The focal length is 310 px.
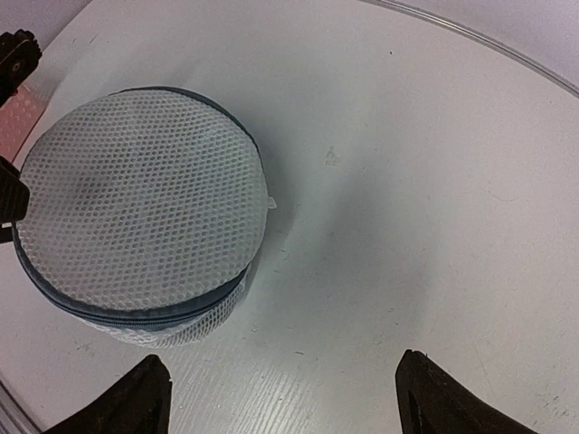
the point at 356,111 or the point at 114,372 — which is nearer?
the point at 114,372

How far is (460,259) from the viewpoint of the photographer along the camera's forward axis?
0.249 meters

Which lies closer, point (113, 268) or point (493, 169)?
point (113, 268)

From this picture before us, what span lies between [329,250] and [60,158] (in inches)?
8.68

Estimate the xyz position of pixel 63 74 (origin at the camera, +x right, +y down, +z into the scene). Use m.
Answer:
(-0.370, -0.241, 0.394)

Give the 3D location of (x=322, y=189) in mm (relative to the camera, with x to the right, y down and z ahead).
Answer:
(36, -26, 283)

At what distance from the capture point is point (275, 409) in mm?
227

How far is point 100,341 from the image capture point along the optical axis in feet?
0.843

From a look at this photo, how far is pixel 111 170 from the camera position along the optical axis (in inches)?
6.70

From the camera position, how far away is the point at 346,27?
1.151ft

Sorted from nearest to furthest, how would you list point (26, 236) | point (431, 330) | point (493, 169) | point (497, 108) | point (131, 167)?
point (26, 236) → point (131, 167) → point (431, 330) → point (493, 169) → point (497, 108)

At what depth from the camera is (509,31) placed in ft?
1.059

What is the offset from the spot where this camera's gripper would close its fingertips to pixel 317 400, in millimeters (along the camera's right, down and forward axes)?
(27, 100, 132)

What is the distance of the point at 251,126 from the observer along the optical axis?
31.2 centimetres

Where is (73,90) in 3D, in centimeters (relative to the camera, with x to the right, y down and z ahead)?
(-32.1, -19.5, 37.4)

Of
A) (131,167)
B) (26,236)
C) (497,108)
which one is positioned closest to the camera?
(26,236)

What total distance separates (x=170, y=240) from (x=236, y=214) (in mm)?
41

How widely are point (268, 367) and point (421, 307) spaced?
13.9cm

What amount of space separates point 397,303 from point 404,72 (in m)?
0.257

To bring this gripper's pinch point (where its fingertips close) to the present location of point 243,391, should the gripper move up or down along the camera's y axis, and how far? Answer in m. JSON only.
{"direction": "down", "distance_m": 0.096}

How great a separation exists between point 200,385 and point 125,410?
7.82 inches

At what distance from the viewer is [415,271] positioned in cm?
25.1

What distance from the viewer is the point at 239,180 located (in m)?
0.186

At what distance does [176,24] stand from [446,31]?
39.3cm

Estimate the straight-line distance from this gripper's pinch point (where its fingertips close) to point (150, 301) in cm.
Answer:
8.3

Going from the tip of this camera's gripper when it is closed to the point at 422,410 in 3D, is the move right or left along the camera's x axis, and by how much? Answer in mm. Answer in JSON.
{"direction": "right", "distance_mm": 43}

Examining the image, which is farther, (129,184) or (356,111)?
(356,111)
